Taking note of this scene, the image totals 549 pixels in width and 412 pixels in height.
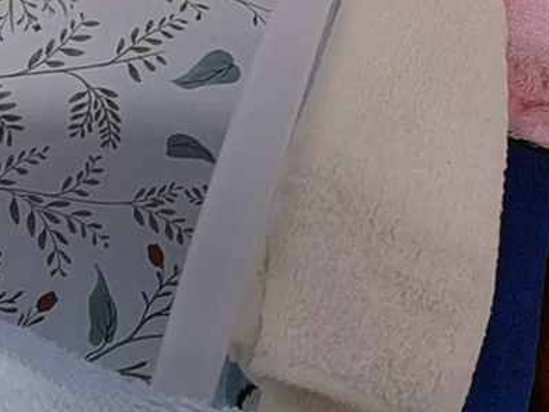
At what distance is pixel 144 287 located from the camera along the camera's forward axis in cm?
19.1

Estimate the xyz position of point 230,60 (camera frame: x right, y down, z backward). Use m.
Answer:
(-0.021, -0.068, -0.218)

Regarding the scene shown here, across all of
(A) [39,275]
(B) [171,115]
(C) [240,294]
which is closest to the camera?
(C) [240,294]

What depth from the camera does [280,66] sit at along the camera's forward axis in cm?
11.1

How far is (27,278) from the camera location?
17.7 centimetres

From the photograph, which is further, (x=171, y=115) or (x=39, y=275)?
(x=171, y=115)

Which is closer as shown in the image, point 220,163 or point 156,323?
point 220,163

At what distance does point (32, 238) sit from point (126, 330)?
0.054 meters

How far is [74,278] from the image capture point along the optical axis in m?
0.183

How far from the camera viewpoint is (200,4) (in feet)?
0.715

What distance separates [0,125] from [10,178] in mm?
25

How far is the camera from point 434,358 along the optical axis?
0.106 m

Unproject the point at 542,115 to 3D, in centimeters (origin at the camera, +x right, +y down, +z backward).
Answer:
(10.5, -3.5, -16.5)

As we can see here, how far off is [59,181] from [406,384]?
6.15 inches

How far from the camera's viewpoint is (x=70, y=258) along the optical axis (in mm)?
184

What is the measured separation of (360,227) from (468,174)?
33 mm

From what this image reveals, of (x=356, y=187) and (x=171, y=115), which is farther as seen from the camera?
(x=171, y=115)

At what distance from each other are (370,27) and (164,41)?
0.395 feet

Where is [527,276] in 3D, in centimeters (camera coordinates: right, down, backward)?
(10.7, 3.0, -18.2)

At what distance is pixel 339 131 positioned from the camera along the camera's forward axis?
4.58 inches

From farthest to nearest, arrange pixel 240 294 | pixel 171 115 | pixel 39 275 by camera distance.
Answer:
pixel 171 115 > pixel 39 275 > pixel 240 294

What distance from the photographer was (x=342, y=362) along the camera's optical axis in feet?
0.328

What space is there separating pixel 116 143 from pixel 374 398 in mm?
149
